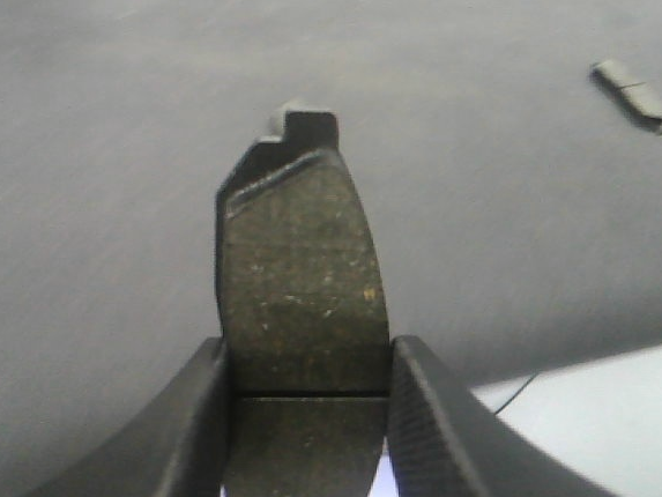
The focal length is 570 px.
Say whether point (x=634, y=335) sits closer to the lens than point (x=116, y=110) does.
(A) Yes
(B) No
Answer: A
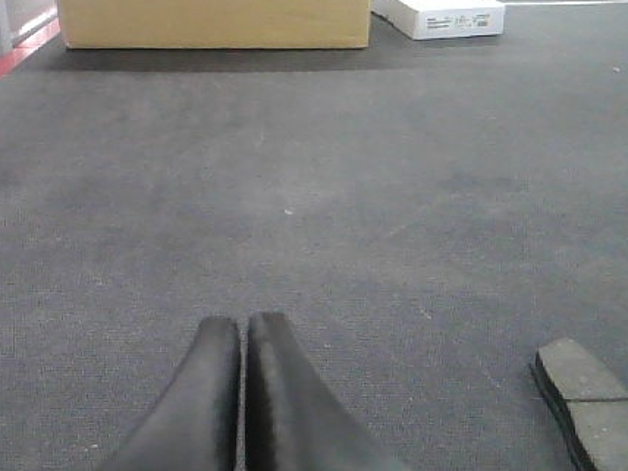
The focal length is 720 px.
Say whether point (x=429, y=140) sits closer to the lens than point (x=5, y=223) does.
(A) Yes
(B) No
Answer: B
